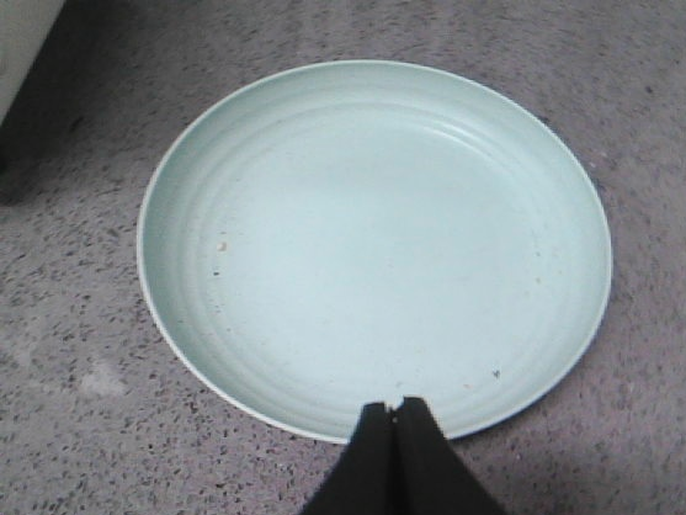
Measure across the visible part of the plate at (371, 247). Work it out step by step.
Actual size ~ 19.7 cm
Edges: (137, 261), (609, 240)
Size in the image = sqrt((609 - 137)**2 + (261 - 240)**2) = 472 px
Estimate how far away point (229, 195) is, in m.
0.286
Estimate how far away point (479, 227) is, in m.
0.293
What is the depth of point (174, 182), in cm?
26.8
